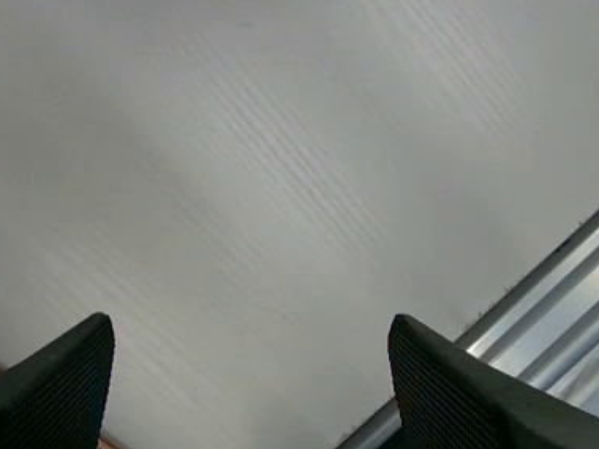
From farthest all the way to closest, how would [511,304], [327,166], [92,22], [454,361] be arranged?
[511,304]
[327,166]
[92,22]
[454,361]

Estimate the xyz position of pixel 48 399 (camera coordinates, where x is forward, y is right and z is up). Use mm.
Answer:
(98, -41, -29)

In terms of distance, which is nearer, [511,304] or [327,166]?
[327,166]

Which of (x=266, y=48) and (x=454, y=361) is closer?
(x=454, y=361)

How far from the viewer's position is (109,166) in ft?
1.048

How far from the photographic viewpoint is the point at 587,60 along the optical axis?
0.369 metres

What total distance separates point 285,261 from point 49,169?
0.135m

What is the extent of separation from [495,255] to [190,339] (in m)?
0.188

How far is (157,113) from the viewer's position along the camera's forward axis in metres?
0.320

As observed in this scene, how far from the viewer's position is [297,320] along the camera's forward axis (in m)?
0.358

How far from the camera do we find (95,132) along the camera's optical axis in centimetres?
31.5

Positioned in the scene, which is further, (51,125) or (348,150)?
(348,150)

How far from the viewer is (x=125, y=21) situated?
309 millimetres

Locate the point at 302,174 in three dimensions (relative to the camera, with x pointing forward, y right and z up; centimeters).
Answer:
(34.3, 0.1, 2.7)

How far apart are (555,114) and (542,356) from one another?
0.150m

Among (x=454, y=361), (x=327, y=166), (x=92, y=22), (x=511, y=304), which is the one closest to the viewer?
(x=454, y=361)

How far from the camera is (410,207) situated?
361 mm

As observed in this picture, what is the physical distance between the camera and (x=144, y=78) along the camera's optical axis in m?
0.316

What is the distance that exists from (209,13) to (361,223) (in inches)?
5.49

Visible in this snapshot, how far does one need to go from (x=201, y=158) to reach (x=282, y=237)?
0.205 feet

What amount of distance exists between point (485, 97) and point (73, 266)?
0.809 ft

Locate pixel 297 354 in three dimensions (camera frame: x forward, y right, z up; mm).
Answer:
(362, -1, -77)

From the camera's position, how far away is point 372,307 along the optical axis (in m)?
0.367
